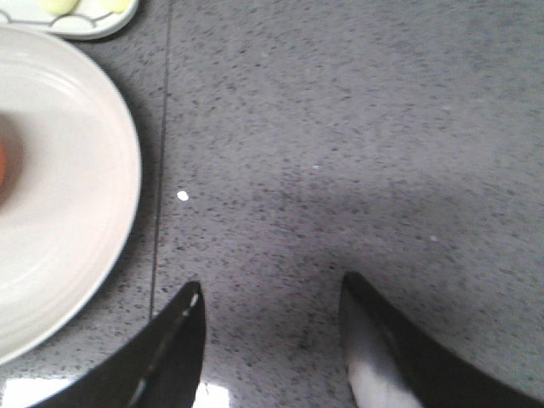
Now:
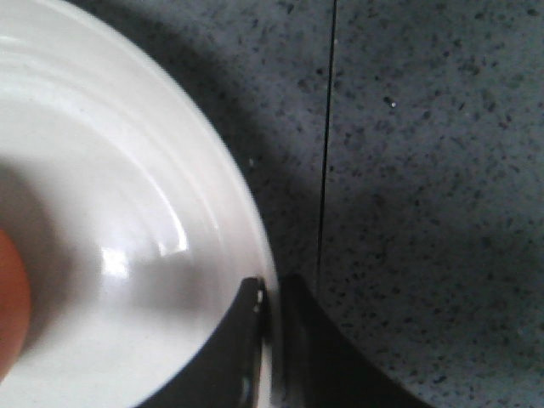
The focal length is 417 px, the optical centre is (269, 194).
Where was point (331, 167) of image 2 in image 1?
[168, 132]
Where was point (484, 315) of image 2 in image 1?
[250, 205]
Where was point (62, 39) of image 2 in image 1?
[31, 67]
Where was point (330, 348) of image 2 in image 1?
on the gripper
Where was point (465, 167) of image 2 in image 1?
[235, 131]
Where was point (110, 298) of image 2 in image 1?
[36, 198]
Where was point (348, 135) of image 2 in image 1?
[176, 117]
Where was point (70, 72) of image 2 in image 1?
[33, 82]
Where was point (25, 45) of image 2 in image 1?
[12, 70]
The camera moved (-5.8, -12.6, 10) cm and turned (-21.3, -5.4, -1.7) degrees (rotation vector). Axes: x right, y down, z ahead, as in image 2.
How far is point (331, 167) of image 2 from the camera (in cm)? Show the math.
Same point in image 1: (168, 132)
Lens distortion: small
Corrected for the turn = (168, 132) rotated by (21.3, 5.4, 1.7) degrees = (203, -44)
Parallax in y = -44 - 167 = -211 px
Pixels from centre = -44 - 194 = -238 px
Depth = (focal length × move down - pixels from centre × move ahead) / parallax = (417 × (-12.6) - (-238) × 10) / (-211) = (-5254.2 - (-2380)) / (-211) = -2874.2 / (-211) = 13.6 cm
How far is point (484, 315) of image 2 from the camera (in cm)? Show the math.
Same point in image 1: (250, 205)
Lens distortion: small
Corrected for the turn = (250, 205) rotated by (21.3, 5.4, 1.7) degrees = (292, 44)
Parallax in y = 44 - 315 = -271 px
Pixels from centre = 44 - 194 = -150 px
Depth = (focal length × move down - pixels from centre × move ahead) / parallax = (417 × (-12.6) - (-150) × 10) / (-271) = (-5254.2 - (-1500)) / (-271) = -3754.2 / (-271) = 13.9 cm
